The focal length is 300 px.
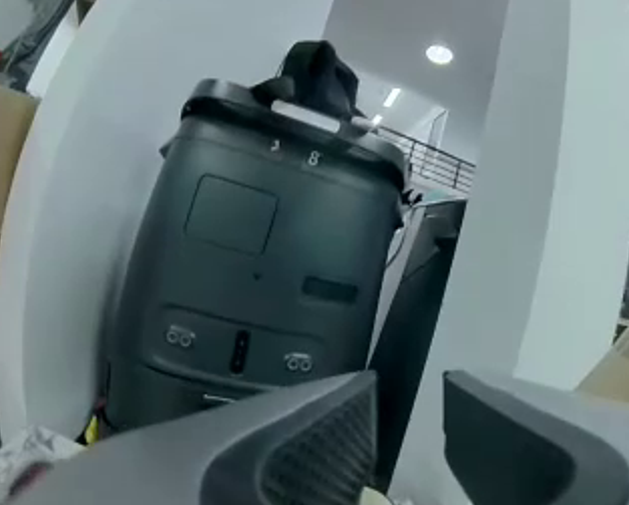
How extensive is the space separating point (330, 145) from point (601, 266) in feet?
1.707

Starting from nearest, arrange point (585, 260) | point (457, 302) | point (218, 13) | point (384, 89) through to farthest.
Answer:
point (585, 260), point (457, 302), point (218, 13), point (384, 89)

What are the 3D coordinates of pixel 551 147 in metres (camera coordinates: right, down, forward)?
(0.320, -0.147, 0.315)

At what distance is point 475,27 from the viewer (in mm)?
3751

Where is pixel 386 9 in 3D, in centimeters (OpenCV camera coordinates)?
(95.7, -413.8, 415.8)

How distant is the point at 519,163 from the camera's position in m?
0.386

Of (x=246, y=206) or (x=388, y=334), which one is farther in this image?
(x=388, y=334)

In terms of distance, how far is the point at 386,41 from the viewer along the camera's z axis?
483.3cm

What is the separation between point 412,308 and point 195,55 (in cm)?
100.6

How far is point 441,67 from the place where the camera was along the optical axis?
193.44 inches

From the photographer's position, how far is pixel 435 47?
4.513 meters

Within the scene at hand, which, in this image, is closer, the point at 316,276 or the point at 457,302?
the point at 457,302

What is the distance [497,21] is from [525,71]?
201.46 inches

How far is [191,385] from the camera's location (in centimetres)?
59.8

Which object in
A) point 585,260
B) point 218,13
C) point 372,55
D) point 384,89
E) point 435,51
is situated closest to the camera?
point 585,260

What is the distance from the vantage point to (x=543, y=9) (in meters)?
0.366

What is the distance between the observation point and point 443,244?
828 mm

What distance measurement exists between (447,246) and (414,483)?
60.6 cm

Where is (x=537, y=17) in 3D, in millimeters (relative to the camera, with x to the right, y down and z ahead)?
(405, -475, 383)

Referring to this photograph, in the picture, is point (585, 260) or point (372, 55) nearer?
point (585, 260)

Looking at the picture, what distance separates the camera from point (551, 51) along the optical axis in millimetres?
335

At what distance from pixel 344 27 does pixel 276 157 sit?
5.862 metres

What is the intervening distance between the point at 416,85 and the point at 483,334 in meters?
6.700
